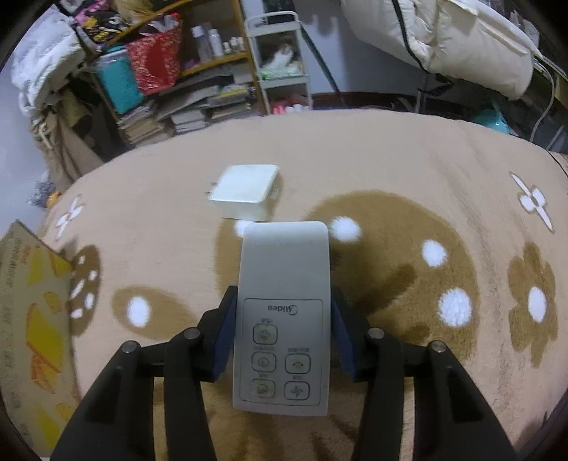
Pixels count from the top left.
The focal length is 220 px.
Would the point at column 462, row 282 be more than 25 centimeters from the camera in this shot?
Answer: Nope.
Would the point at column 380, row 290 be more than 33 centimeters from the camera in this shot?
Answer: Nope.
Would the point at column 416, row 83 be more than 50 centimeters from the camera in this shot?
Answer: Yep.
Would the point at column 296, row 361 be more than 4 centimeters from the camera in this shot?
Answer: Yep.
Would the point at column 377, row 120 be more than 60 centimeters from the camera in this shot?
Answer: Nope.
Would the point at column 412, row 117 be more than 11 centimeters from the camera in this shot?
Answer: Yep.
